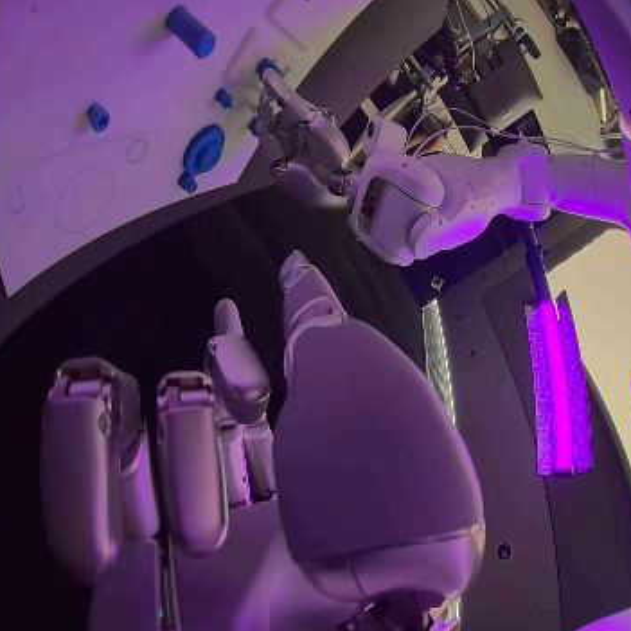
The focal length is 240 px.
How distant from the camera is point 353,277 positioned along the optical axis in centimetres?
168.3

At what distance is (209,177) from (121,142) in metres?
0.188

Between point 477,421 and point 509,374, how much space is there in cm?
37.7

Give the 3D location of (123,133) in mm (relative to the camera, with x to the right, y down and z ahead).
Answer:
(-155, -130, 145)

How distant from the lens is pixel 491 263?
7.861 ft

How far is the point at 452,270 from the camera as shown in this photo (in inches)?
103.02

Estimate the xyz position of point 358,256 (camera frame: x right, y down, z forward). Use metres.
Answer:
(0.342, -0.378, 1.903)

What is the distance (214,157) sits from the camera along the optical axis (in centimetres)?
27.2

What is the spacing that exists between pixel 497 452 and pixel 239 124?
5.468 feet

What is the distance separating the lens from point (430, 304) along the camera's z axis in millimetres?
2737

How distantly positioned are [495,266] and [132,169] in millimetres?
3060

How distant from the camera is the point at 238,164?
38.3cm

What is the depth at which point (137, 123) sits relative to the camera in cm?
15.1

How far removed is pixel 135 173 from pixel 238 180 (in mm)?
270

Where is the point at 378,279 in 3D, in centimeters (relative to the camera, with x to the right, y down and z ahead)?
(53.6, -25.1, 204.6)

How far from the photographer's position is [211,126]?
0.244m

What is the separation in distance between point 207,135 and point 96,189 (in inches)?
5.27

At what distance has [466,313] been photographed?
2.176 meters
